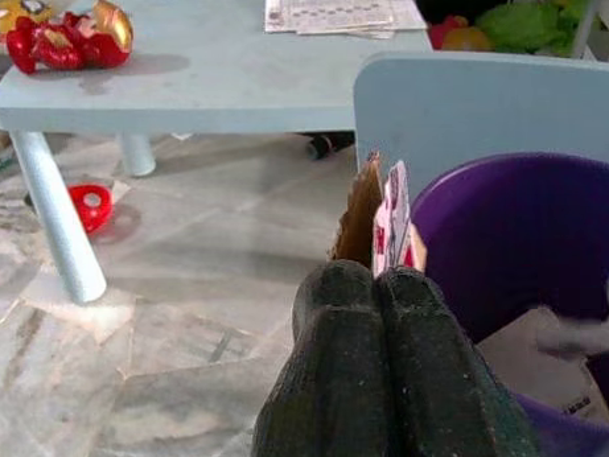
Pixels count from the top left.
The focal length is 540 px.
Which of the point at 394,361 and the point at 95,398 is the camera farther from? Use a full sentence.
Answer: In terms of distance to the camera, between the point at 394,361 and the point at 95,398 the larger belongs to the point at 95,398.
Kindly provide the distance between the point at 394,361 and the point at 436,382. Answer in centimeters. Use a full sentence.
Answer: The 3D distance between the point at 394,361 and the point at 436,382 comes to 0.7 centimeters.
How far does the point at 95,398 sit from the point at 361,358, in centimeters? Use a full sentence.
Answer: Measured point to point, the point at 361,358 and the point at 95,398 are 103.9 centimeters apart.
